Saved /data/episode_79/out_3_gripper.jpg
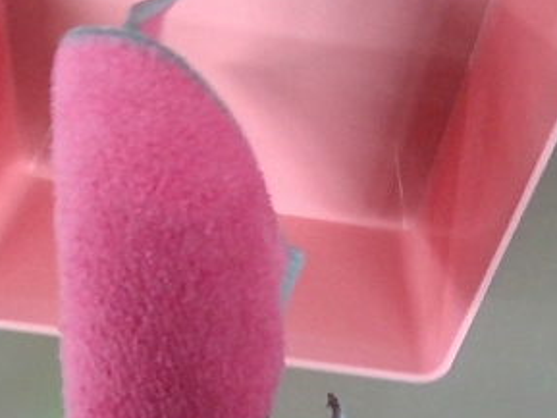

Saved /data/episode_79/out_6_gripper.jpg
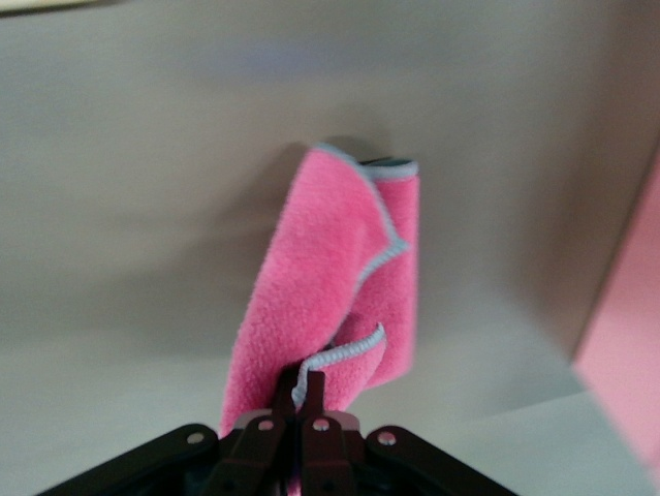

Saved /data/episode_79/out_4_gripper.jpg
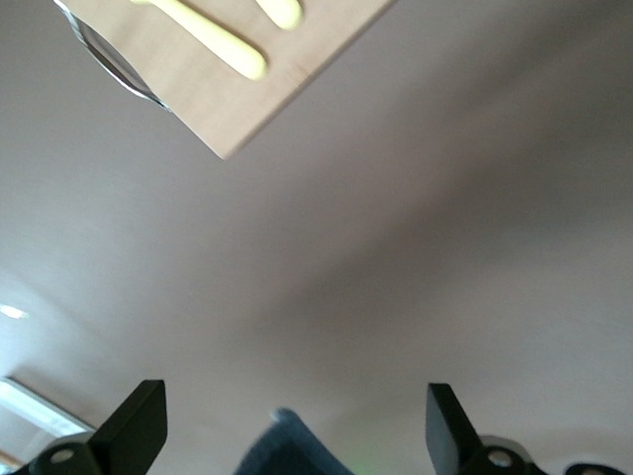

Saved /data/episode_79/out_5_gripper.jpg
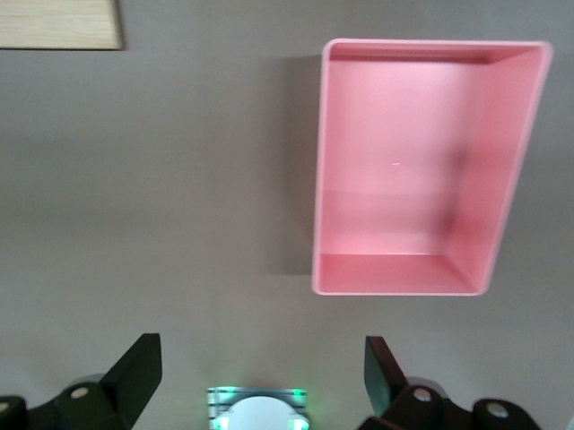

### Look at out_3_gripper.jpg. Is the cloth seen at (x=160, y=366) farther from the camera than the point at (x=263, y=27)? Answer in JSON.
{"estimate": false}

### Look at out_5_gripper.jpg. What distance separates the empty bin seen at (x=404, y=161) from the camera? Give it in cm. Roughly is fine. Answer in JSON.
{"estimate_cm": 51}

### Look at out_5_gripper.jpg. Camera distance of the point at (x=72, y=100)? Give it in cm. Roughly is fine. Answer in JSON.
{"estimate_cm": 48}

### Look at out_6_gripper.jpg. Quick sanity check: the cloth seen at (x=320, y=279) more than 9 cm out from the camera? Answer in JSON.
{"estimate": true}

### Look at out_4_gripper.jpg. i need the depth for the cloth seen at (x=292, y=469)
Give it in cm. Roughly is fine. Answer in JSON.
{"estimate_cm": 15}

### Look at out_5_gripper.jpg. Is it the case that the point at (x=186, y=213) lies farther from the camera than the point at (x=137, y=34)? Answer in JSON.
{"estimate": true}

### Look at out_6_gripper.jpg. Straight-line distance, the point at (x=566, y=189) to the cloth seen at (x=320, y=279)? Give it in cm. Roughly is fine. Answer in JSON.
{"estimate_cm": 17}

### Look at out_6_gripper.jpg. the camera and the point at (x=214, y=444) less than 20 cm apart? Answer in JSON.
{"estimate": true}

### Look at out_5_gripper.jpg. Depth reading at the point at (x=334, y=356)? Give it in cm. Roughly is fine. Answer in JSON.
{"estimate_cm": 66}

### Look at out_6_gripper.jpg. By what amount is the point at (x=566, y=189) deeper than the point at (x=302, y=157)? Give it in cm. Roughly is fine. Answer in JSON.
{"estimate_cm": 4}

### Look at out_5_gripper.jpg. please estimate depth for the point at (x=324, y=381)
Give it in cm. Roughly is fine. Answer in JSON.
{"estimate_cm": 68}

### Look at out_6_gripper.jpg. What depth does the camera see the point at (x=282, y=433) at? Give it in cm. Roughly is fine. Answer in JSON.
{"estimate_cm": 12}

